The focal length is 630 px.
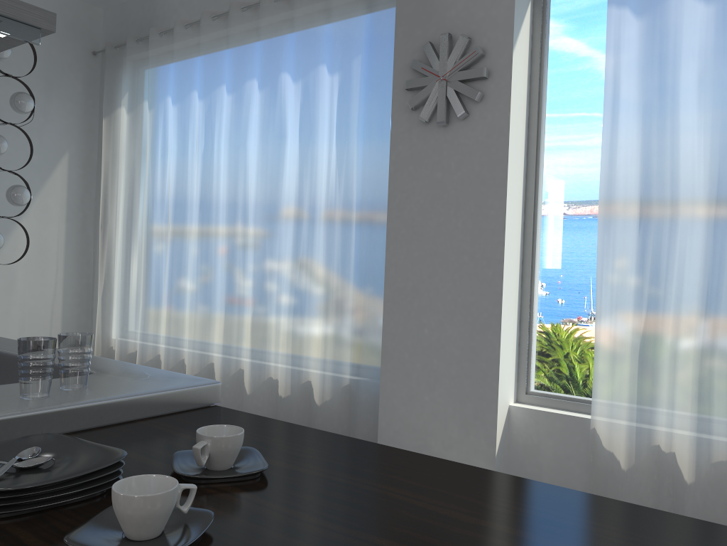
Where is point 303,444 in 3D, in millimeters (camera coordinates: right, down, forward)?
(-116, 332, 1217)

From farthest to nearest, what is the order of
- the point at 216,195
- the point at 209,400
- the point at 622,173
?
the point at 216,195 → the point at 622,173 → the point at 209,400

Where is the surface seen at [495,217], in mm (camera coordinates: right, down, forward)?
(700, -291, 3331)

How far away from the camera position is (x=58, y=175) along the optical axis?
553cm

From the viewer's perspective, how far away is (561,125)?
3.42 metres

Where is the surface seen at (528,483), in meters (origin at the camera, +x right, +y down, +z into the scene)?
(0.27, 0.35, 1.04)

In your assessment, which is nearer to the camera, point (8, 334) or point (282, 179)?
point (282, 179)

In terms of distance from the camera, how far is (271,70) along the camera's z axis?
14.5 ft

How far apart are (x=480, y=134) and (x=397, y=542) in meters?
2.88

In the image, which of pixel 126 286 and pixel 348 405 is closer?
pixel 348 405

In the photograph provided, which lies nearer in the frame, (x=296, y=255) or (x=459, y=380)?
(x=459, y=380)

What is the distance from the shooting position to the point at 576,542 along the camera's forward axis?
816mm

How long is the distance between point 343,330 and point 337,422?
1.95 ft

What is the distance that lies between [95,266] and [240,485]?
5243 millimetres

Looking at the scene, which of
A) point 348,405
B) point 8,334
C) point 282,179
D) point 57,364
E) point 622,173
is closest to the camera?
point 57,364

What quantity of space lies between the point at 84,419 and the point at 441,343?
2462 millimetres

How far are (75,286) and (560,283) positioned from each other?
433 cm

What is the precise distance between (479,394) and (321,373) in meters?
1.13

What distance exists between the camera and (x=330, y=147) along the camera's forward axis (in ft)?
13.3

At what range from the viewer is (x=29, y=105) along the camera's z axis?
181 inches

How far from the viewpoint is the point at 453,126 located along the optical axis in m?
3.49

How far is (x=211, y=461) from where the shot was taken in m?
1.02

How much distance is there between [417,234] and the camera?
142 inches
